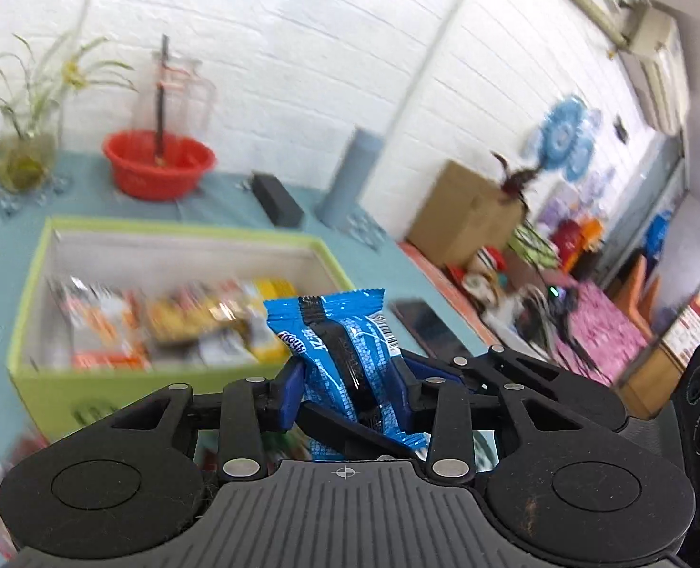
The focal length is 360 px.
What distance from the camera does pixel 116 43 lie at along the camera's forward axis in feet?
1.25

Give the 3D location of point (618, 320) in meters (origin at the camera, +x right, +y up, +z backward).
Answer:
(1.476, -0.203, -1.543)

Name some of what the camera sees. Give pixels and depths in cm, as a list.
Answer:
- green box (176, 231): 29.5 cm
- red basin (158, 171): 41.6 cm
- grey cylinder (352, 178): 60.4 cm
- black block (278, 204): 56.5 cm
- phone (431, 330): 49.4 cm
- blue snack packet (342, 344): 14.4 cm

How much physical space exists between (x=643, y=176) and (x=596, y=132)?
2.924 feet

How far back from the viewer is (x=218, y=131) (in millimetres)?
586

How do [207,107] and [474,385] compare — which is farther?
[207,107]

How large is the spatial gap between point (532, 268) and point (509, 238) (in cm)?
11.3

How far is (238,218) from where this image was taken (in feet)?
1.75

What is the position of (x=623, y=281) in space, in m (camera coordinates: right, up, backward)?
(2.238, 0.017, -2.294)

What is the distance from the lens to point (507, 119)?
870mm

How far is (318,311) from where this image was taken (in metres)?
0.15

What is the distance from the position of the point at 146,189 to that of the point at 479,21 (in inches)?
30.65

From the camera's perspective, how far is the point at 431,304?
1.863ft

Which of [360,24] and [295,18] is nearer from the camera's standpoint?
[295,18]

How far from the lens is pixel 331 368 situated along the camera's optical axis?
136mm

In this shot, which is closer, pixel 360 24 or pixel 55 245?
pixel 55 245

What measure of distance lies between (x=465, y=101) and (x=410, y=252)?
42.3cm

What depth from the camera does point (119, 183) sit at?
43.6cm
